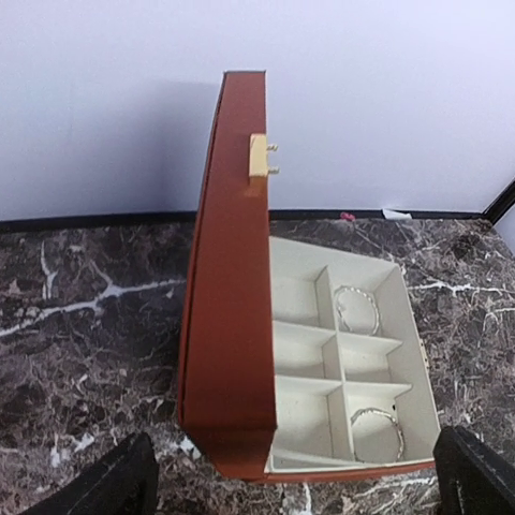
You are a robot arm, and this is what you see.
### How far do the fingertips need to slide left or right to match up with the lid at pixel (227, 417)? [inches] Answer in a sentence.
The arm's lateral step to align the jaws with the lid at pixel (227, 417) is 0.8 inches left.

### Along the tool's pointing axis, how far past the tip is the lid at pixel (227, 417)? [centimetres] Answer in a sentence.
The axial distance from the jaws to the lid at pixel (227, 417) is 0.6 centimetres.

